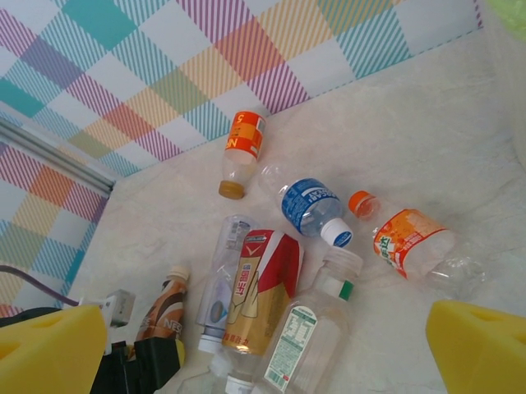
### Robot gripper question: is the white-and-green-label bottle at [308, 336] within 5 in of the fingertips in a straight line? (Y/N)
N.

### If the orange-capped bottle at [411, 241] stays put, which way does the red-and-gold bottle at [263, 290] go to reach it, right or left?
Right.

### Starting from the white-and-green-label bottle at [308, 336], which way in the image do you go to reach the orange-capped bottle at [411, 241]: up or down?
Up.

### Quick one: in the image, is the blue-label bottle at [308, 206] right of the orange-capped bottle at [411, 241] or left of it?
Left.

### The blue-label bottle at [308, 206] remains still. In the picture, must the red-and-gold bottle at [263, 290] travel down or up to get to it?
Up.

